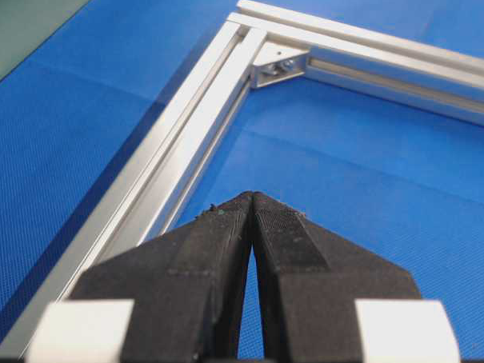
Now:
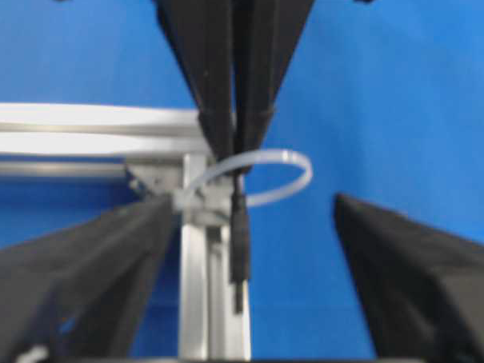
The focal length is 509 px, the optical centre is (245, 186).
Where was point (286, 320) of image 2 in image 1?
out of view
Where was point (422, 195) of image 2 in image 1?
out of view
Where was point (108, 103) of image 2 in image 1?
out of view
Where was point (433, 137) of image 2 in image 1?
out of view
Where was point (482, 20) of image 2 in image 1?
out of view
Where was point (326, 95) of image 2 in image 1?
out of view
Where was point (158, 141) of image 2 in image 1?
out of view
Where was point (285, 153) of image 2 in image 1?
out of view
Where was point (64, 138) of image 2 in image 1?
out of view
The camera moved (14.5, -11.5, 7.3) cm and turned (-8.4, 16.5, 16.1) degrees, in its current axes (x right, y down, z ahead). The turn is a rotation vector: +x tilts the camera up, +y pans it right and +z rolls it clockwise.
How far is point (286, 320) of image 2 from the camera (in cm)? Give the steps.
Match in image 1: out of view, so can't triangulate
Estimated depth ≈ 24.9 cm
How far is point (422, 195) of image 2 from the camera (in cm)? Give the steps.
Match in image 1: out of view, so can't triangulate
Estimated depth ≈ 29.8 cm
